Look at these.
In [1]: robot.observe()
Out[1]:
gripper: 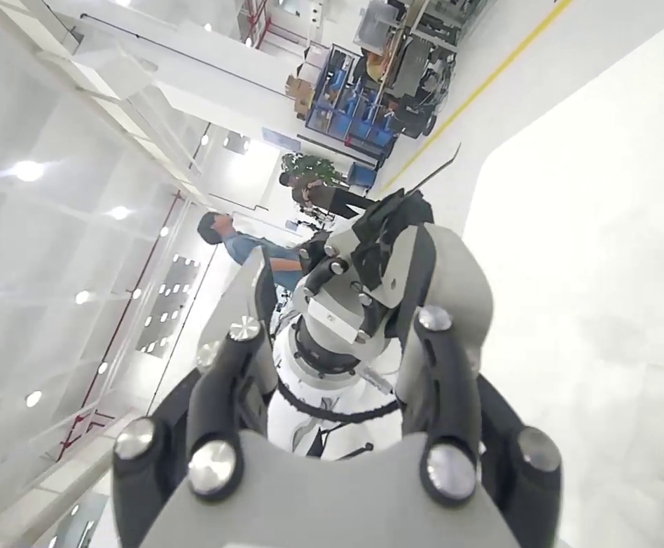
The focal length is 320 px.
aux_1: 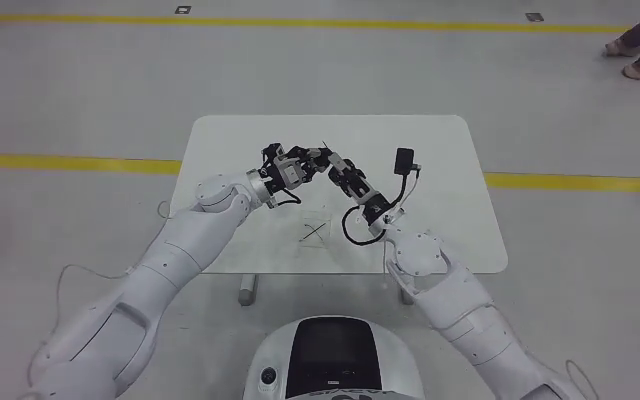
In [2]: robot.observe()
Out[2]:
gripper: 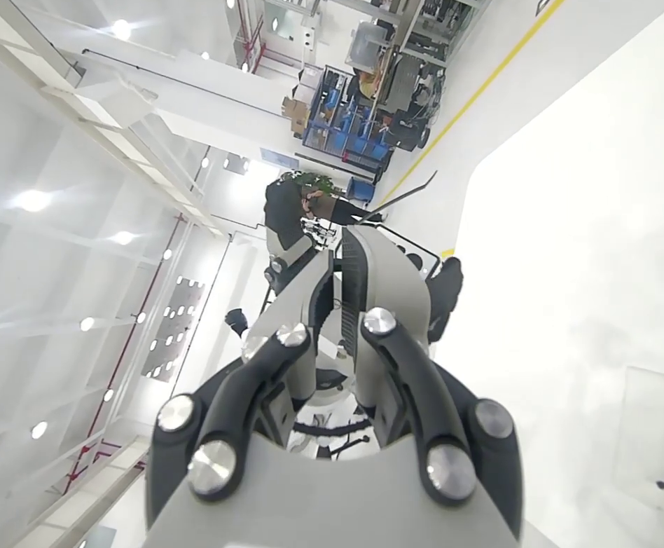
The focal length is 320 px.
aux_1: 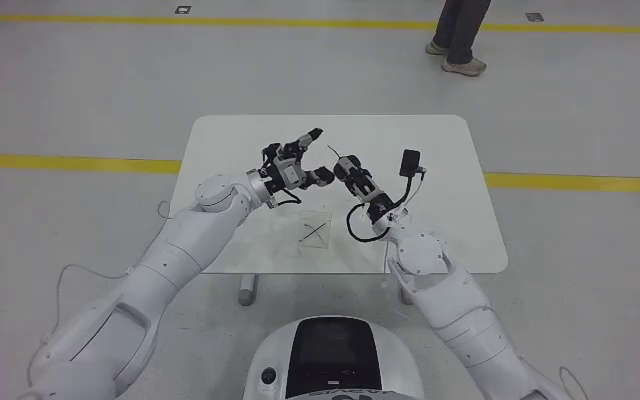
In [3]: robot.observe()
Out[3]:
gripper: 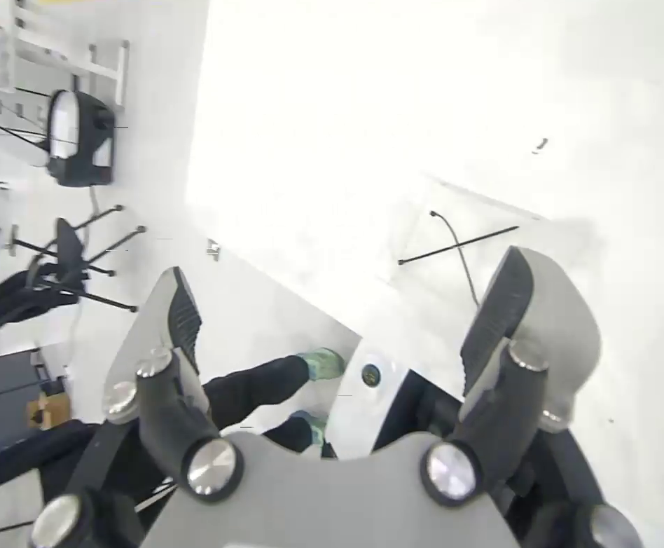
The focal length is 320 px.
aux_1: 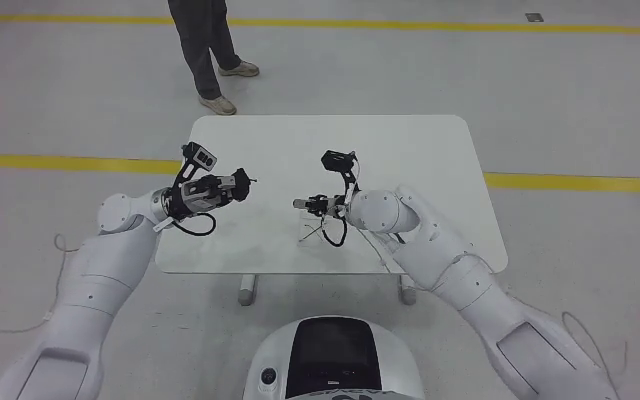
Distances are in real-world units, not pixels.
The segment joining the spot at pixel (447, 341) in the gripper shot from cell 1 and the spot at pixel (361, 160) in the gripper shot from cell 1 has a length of 5.57 meters.
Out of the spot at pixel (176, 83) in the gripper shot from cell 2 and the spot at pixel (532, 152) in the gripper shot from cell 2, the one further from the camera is the spot at pixel (176, 83) in the gripper shot from cell 2.
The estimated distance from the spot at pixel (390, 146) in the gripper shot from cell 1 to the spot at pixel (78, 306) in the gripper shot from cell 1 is 5.76 meters.
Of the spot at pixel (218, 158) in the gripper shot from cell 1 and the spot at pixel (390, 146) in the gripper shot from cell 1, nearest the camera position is the spot at pixel (390, 146) in the gripper shot from cell 1.
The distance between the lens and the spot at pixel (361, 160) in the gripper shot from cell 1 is 5.25 meters.
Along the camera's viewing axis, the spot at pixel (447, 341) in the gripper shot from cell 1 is 0.08 meters out.
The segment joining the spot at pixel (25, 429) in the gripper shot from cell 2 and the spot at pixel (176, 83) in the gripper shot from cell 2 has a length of 4.98 meters.
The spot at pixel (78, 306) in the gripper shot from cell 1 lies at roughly 5.19 meters from the camera.
